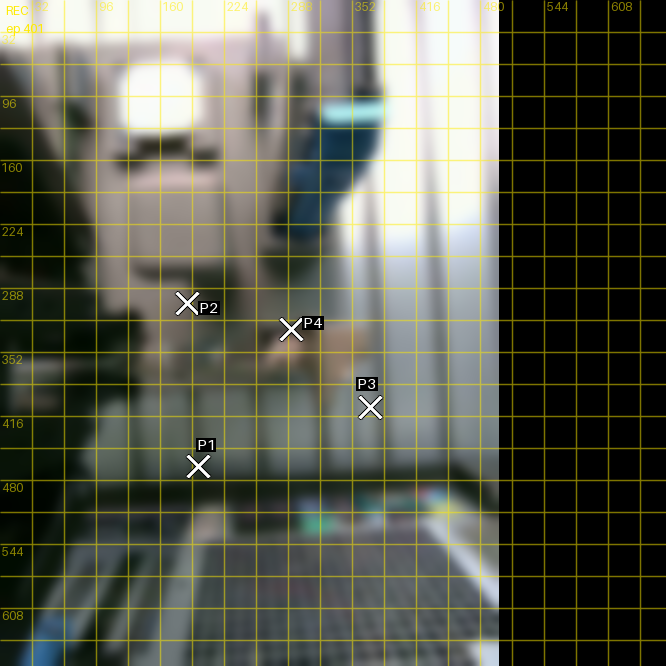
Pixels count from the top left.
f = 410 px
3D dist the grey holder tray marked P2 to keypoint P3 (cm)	13.4
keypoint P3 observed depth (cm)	26.1
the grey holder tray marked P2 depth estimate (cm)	25.8
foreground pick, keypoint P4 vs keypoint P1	keypoint P4
